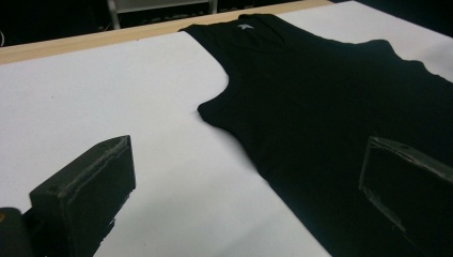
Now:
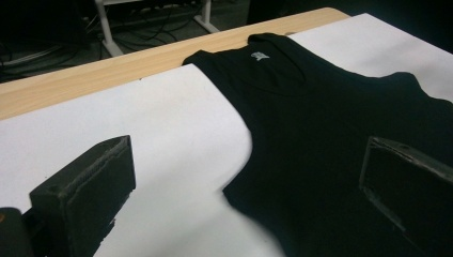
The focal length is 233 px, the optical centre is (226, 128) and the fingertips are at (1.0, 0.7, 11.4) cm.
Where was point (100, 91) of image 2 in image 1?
[102, 46]
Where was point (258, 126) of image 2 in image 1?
[235, 72]
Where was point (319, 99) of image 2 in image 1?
[295, 56]
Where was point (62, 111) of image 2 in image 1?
[69, 58]
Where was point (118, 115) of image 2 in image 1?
[116, 62]
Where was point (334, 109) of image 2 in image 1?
[308, 63]
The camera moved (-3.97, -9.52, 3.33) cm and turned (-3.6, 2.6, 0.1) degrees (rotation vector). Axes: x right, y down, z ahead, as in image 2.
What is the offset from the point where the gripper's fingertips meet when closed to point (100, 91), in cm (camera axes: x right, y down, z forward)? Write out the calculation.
Match in image 1: (102, 46)
Lens distortion: small
With the camera's turn undone = (102, 46) rotated by (3.6, -2.6, -0.1) degrees = (85, 27)
Disparity in y = 27 − 91 = -64 px
Pixels from centre = 27 − 128 = -101 px
Depth = (focal length × move down − pixels from centre × move ahead) / disparity = (233 × (-9.52) − (-101) × 3.33) / (-64) = (-2218.16 − (-336.33)) / (-64) = -1881.83 / (-64) = 29.4 cm
Right of the camera = (x − centre x) × depth / focal length = (100 − 226) × 29.4 / 233 = -15.9 cm
Down from the camera = (y − centre y) × depth / focal length = (91 − 128) × 29.4 / 233 = -4.7 cm
Offset = (right, down, depth) − fingertips = (-15.9, -4.7, 29.4) − (1.0, 0.7, 11.4) = (-16.9, -5.4, 18.0) cm
Would closing now pinch that exact spot? no
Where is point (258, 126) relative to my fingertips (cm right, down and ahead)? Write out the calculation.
Match in image 1: (235, 72)
Lens distortion: small
With the camera's turn undone = (235, 72) rotated by (3.6, -2.6, -0.1) degrees = (224, 56)
Disparity in y = 56 − 126 = -70 px
Pixels from centre = 56 − 128 = -72 px
Depth = (focal length × move down − pixels from centre × move ahead) / disparity = (233 × (-9.52) − (-72) × 3.33) / (-70) = (-2218.16 − (-239.76)) / (-70) = -1978.4 / (-70) = 28.3 cm
Right of the camera = (x − centre x) × depth / focal length = (258 − 226) × 28.3 / 233 = 3.9 cm
Down from the camera = (y − centre y) × depth / focal length = (126 − 128) × 28.3 / 233 = -0.2 cm
Offset = (right, down, depth) − fingertips = (3.9, -0.2, 28.3) − (1.0, 0.7, 11.4) = (2.9, -0.9, 16.9) cm
Would closing now pinch that exact spot? no
